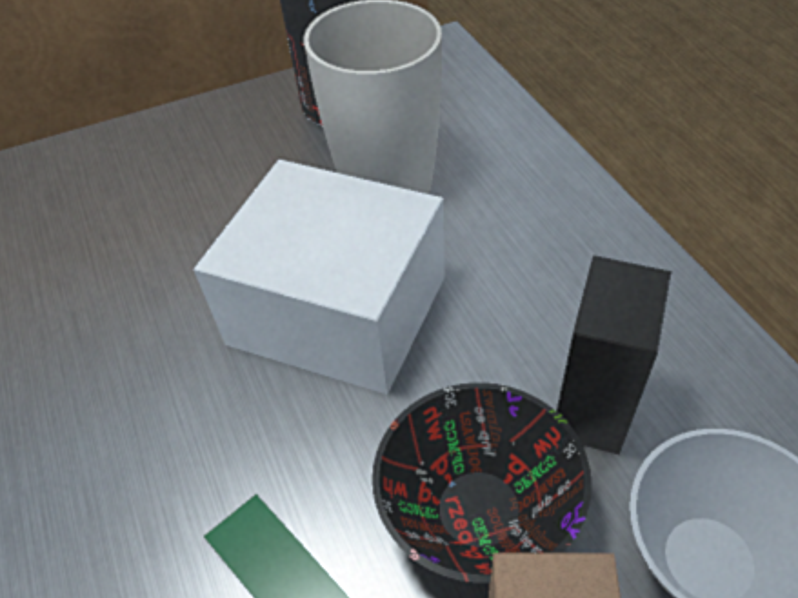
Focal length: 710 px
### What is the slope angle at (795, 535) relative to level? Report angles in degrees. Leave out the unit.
62

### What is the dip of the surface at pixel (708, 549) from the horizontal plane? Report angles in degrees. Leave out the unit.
0

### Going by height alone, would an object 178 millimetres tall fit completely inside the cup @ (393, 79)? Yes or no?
No

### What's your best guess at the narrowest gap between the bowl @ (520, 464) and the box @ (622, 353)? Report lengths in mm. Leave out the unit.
8

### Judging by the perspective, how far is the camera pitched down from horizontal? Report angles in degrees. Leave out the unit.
49

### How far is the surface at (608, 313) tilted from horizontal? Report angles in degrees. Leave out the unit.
0

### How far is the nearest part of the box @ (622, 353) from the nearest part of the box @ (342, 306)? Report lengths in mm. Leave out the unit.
91

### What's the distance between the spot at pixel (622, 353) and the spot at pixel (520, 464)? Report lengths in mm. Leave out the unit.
85

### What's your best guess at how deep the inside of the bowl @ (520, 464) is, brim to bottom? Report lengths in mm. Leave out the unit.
39

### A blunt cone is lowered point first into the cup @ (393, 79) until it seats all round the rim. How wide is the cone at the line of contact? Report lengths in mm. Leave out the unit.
76

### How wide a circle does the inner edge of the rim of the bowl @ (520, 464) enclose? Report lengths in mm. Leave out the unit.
94

